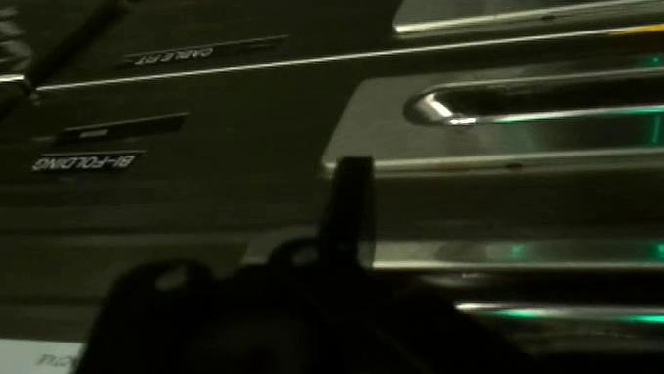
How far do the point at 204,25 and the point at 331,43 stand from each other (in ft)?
0.316

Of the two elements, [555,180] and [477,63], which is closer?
[555,180]

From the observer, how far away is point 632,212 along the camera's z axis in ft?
0.621

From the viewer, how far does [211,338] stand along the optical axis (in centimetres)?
11.1

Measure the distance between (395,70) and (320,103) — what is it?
0.114 ft

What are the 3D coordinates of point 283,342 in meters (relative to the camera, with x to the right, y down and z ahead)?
(-0.007, 0.025, 0.118)

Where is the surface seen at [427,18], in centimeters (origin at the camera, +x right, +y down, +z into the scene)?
(4.3, -7.6, 32.0)

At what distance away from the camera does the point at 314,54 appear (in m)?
0.332

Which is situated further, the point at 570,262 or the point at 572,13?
the point at 572,13

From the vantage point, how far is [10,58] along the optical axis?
44.0 centimetres

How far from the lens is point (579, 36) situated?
27.4cm

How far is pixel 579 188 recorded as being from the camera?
203mm

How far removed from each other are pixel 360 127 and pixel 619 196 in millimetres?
100

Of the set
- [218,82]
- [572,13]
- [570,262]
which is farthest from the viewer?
[218,82]

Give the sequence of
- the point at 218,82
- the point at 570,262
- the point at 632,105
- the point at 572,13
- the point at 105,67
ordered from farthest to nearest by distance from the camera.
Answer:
the point at 105,67 → the point at 218,82 → the point at 572,13 → the point at 632,105 → the point at 570,262

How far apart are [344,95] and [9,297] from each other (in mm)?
137

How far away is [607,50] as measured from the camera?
10.13 inches

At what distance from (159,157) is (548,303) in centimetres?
18.1

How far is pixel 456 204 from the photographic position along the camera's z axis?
0.215m

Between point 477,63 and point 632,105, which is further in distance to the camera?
point 477,63

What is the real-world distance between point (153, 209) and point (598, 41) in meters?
0.178

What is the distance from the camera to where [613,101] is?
23.6 cm

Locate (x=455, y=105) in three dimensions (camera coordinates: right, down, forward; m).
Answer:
(0.046, -0.030, 0.265)
